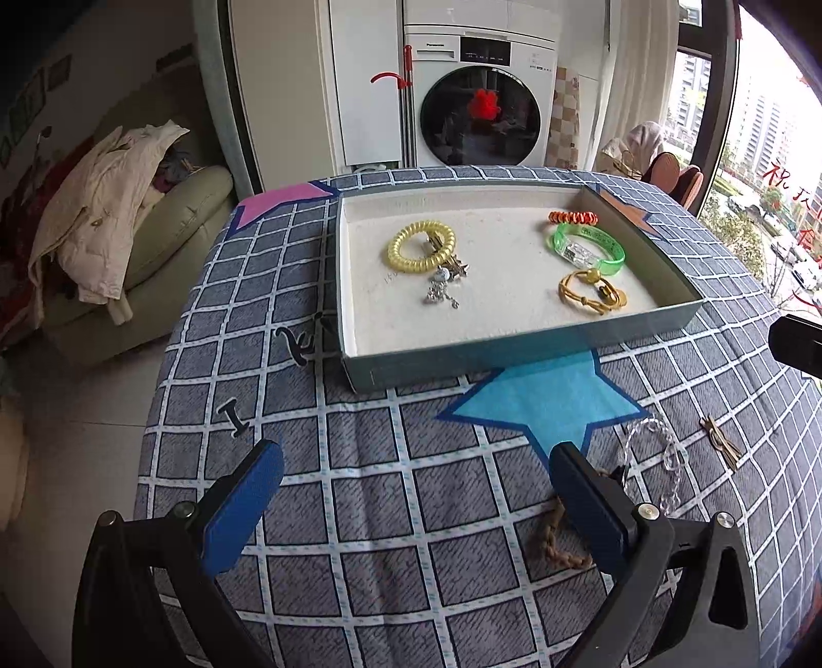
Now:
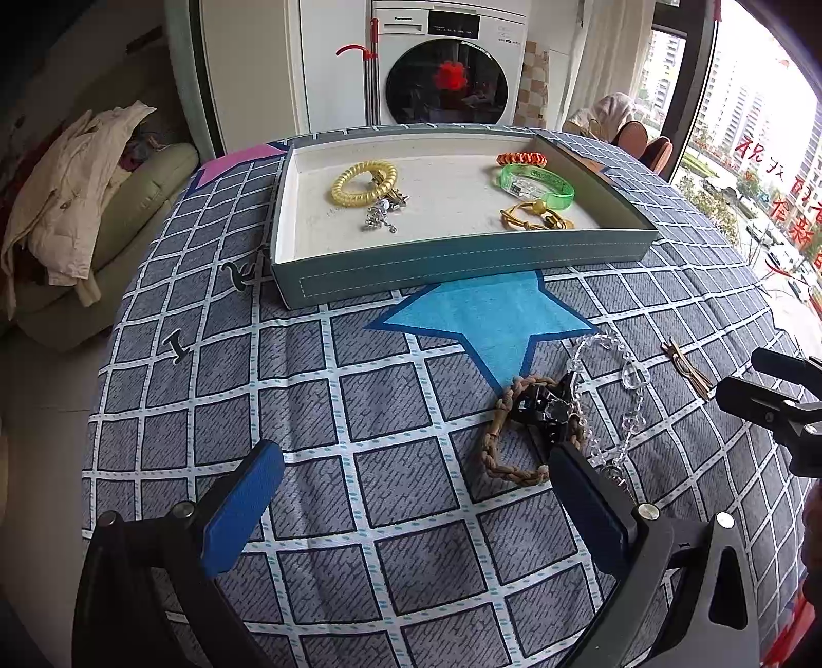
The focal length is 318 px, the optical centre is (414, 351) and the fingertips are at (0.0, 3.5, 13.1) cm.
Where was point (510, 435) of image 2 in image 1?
[566, 524]
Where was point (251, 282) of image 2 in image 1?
[312, 358]
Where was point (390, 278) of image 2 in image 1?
[457, 366]
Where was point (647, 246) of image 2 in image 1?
[692, 313]
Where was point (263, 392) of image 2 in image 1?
[336, 482]
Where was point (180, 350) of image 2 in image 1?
[238, 423]
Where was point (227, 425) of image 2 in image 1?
[299, 509]
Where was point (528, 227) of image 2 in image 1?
[585, 303]
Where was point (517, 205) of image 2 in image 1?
[572, 273]
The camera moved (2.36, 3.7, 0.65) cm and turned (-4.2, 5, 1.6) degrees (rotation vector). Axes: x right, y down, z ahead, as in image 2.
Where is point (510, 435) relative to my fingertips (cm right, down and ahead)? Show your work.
Match in image 1: (566, 524)
Lens distortion: too large to triangulate
Depth by eye ≈ 13.8 cm
Right of the camera ≈ 4.4 cm
Down from the camera ≈ 3.9 cm
From the fingertips = (right, down, depth) − fingertips = (4.4, 3.9, 13.8) − (0.0, 3.5, 13.1) = (4.4, 0.4, 0.7) cm
Between the fingers? maybe
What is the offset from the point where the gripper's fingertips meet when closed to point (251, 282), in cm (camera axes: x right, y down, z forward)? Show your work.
Match in image 1: (312, 358)
Lens distortion: too large to triangulate
Depth by eye ≈ 18.8 cm
Right of the camera ≈ -10.8 cm
Down from the camera ≈ -4.6 cm
From the fingertips = (right, down, depth) − fingertips = (-10.8, -4.6, 18.8) − (0.0, 3.5, 13.1) = (-10.8, -8.1, 5.7) cm
Between the fingers? no
